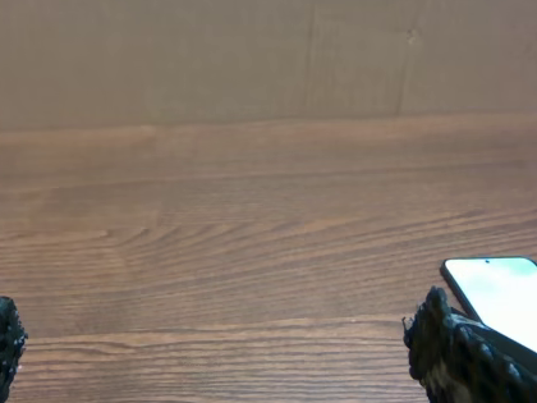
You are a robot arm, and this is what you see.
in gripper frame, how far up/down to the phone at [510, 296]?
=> 146 mm down.
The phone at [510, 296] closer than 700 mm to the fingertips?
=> Yes.
